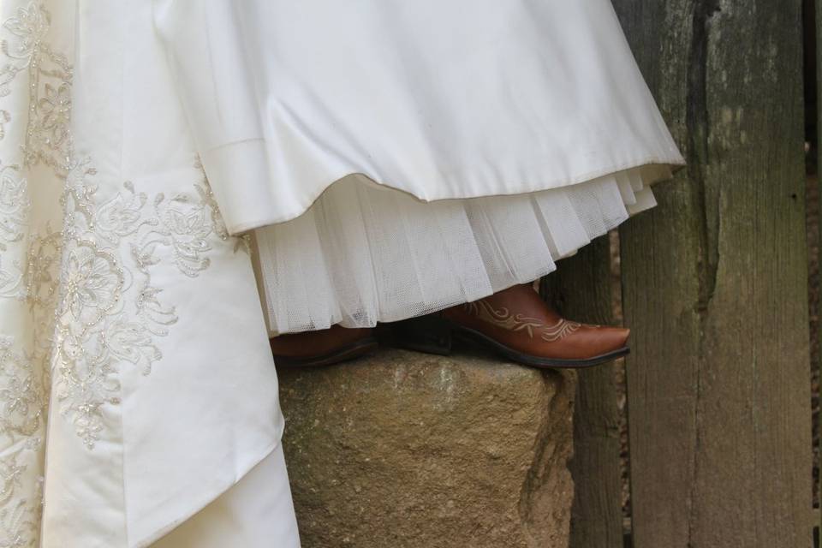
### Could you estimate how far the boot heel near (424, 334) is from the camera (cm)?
141 centimetres from the camera.

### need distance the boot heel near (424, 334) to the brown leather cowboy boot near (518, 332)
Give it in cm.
Roughly 11 centimetres in a straight line.

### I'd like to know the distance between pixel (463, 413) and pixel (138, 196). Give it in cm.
Around 43 centimetres.

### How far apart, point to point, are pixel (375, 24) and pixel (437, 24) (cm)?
Roughly 7 centimetres in a straight line.

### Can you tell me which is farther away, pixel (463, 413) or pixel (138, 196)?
Pixel (463, 413).

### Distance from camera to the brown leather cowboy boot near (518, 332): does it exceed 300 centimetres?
No

